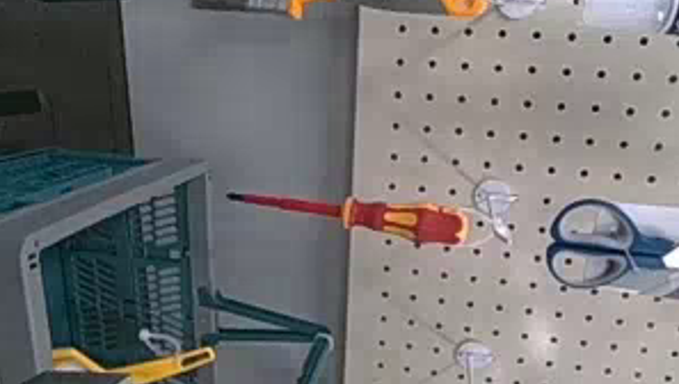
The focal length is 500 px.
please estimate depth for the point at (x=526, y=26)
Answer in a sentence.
The range from the camera to the point at (x=526, y=26) is 40.9 centimeters.
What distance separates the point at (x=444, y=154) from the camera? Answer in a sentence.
From the look of it, the point at (x=444, y=154) is 45.6 centimeters from the camera.
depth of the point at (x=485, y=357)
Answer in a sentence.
In this image, the depth of the point at (x=485, y=357) is roughly 50.1 centimeters.
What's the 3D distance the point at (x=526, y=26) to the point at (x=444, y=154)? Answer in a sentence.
In the real scene, the point at (x=526, y=26) and the point at (x=444, y=154) are separated by 13.1 centimeters, point to point.
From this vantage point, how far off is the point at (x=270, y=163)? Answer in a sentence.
The point at (x=270, y=163) has a depth from the camera of 54.0 centimeters.
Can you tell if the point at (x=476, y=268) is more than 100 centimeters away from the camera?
No.
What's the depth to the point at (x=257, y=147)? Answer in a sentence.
In camera coordinates, the point at (x=257, y=147) has a depth of 53.8 centimeters.
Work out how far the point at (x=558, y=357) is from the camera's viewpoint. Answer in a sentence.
From where the picture was taken, the point at (x=558, y=357) is about 48.8 centimeters away.
